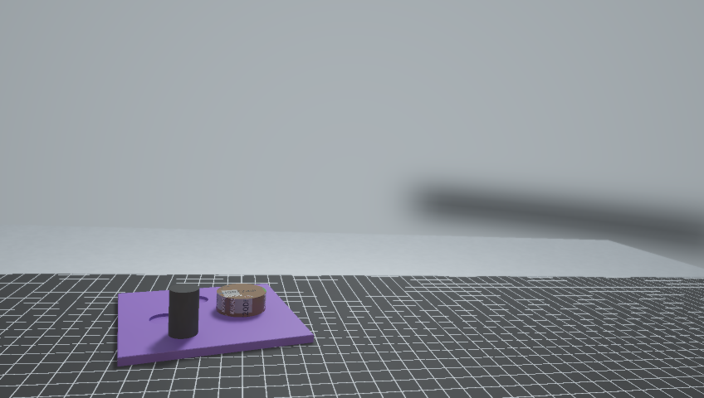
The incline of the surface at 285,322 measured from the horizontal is 0 degrees.
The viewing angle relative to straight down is 83 degrees.
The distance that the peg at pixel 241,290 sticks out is 20 millimeters.
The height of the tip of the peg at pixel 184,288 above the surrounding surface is 45 millimeters.
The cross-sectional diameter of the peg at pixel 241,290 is 55 millimeters.
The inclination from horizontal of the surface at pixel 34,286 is 0 degrees.
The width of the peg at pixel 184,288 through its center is 28 millimeters.
